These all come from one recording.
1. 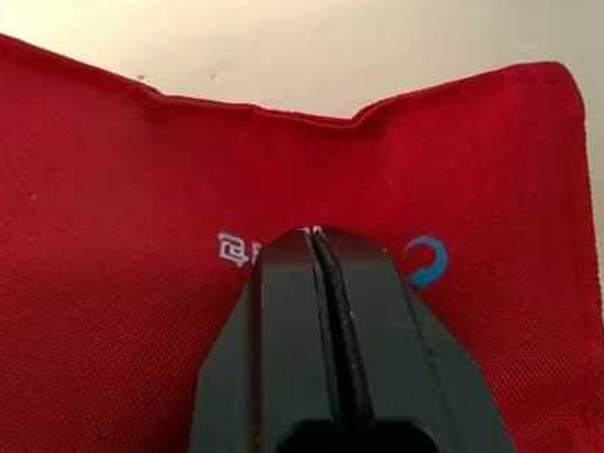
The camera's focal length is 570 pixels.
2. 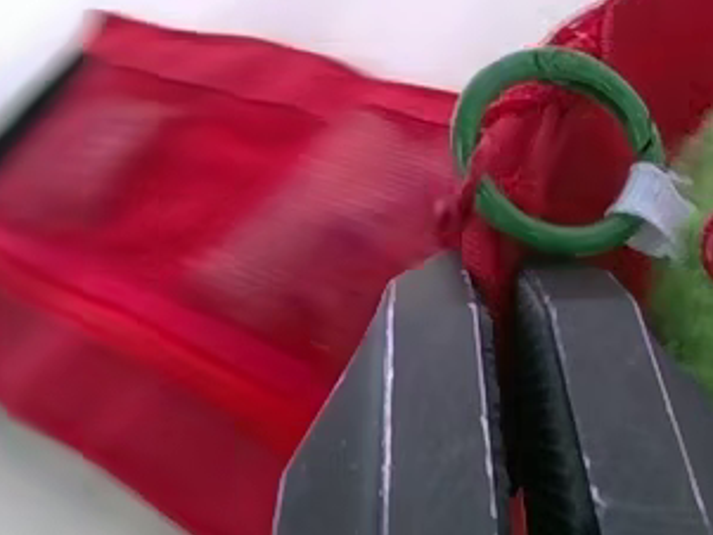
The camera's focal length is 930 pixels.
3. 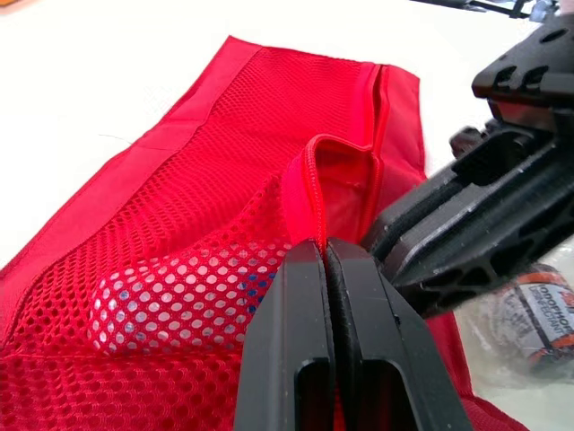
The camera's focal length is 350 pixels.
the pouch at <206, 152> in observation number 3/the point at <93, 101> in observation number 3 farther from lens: The point at <93, 101> in observation number 3.
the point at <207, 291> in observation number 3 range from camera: 11 cm.
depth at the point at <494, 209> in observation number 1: 10 cm.
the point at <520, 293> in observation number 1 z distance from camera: 10 cm.
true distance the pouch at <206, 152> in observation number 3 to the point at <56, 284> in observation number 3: 11 cm.
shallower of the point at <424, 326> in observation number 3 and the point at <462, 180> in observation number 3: The point at <424, 326> in observation number 3.
